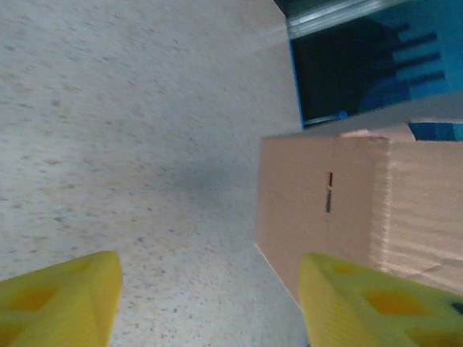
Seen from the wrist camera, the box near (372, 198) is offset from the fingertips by 3 inches to the right.
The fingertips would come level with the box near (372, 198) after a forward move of 2 inches.
